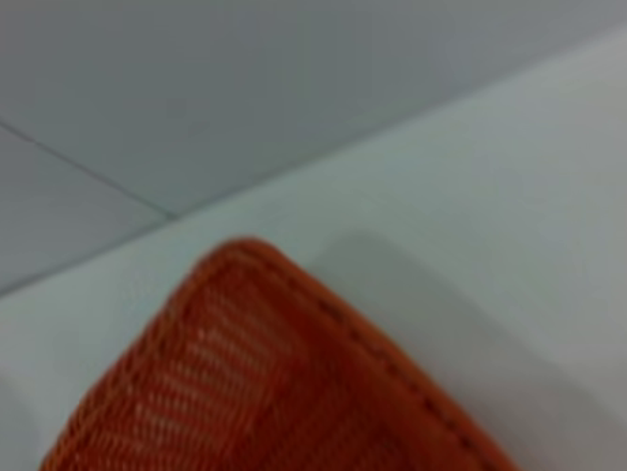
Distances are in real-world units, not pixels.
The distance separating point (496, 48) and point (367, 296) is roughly 0.161 m.
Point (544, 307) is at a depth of 0.423 m.
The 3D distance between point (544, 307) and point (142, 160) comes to 0.279 m.
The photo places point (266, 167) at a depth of 0.566 m.
